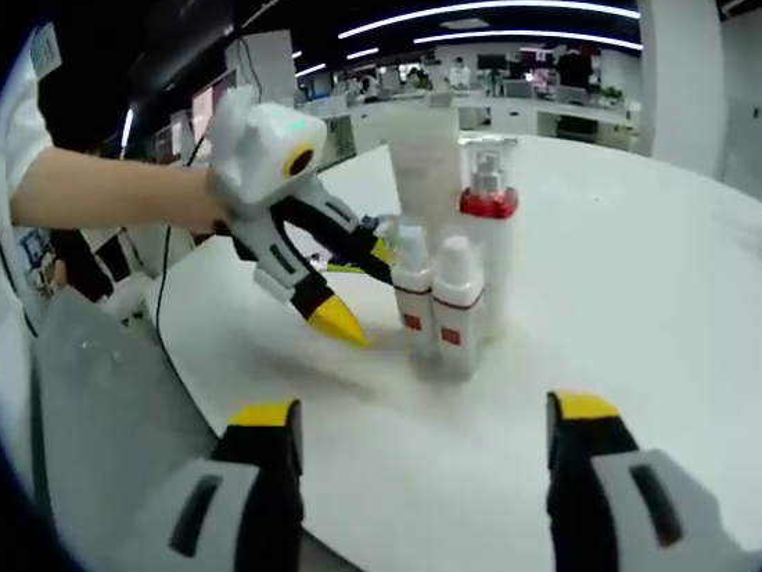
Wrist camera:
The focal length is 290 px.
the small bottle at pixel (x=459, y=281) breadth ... 2.8 cm
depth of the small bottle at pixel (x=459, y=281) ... 16.9 cm
